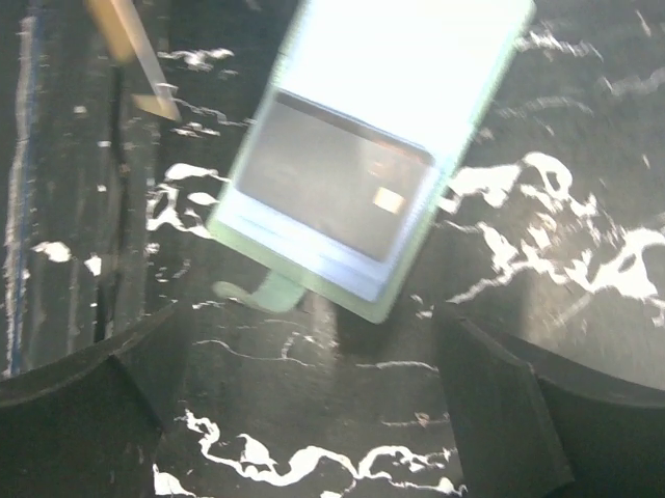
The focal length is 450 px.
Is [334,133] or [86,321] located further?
[86,321]

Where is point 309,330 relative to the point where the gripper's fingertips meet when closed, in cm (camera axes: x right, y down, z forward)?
(-0.5, 2.1, 7.9)

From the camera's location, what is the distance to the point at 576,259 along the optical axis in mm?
194

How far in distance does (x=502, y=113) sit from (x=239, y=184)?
0.132m

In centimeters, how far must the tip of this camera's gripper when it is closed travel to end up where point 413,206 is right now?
8.1

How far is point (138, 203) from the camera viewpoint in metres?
0.261

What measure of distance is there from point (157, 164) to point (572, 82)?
21.3 cm

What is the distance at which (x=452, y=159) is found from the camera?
205 millimetres

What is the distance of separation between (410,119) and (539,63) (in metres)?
0.060

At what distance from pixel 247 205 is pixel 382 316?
89 mm

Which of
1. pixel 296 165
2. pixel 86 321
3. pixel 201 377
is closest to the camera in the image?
pixel 296 165

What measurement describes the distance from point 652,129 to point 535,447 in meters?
0.166

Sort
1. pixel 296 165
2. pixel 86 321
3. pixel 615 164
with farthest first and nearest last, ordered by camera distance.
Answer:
pixel 86 321, pixel 296 165, pixel 615 164

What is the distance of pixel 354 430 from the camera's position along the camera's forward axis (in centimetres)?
22.1

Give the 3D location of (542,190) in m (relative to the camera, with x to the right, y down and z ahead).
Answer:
(0.091, -0.025, 0.198)

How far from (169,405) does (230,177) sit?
0.467 ft

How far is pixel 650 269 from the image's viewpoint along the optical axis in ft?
0.613

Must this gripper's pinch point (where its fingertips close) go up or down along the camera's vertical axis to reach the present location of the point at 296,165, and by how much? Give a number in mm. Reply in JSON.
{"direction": "up", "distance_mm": 62}

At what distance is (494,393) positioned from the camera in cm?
9.9

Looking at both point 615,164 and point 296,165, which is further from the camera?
point 296,165

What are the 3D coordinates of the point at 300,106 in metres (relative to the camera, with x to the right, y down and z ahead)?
(-0.016, -0.071, 0.224)

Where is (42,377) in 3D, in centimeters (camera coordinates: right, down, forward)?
(-5.5, 2.4, 8.3)

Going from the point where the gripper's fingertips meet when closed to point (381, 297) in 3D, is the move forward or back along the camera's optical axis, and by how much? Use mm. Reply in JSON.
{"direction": "forward", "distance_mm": 62}

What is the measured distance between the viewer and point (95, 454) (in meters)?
0.082

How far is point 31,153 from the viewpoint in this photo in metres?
0.285

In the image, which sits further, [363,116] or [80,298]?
[80,298]

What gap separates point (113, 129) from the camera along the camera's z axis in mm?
270
